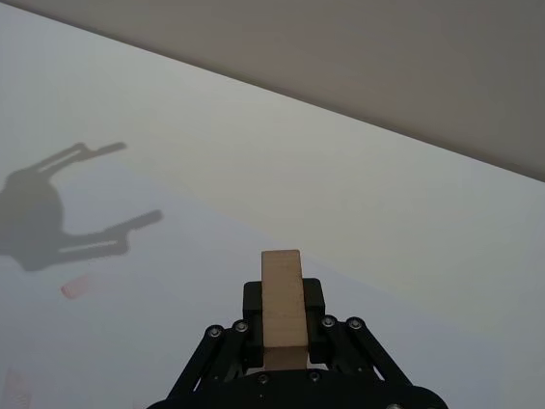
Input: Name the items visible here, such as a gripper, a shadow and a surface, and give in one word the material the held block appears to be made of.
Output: Wood
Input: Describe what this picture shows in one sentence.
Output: A black gripper holds a light wooden block above a white surface, with a shadow cast on the left.
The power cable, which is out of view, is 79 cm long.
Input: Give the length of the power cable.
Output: 79 cm
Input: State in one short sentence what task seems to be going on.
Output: A gripper is holding a block, perhaps to move or place it.
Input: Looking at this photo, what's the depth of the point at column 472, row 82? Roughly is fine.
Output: Looking through the camera, the point at column 472, row 82 is about 31cm away.
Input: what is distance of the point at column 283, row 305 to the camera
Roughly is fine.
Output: The point at column 283, row 305 lies at roughly 15cm from the camera.
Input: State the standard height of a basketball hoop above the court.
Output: A standard basketball hoop is 10 feet, or about 3.05 metres, above the court.
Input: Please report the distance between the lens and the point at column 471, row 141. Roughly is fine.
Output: From the look of it, the point at column 471, row 141 is 34cm from the camera.
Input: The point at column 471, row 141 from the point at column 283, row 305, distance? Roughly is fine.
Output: The direct distance between the point at column 471, row 141 and the point at column 283, row 305 works out to 27cm.
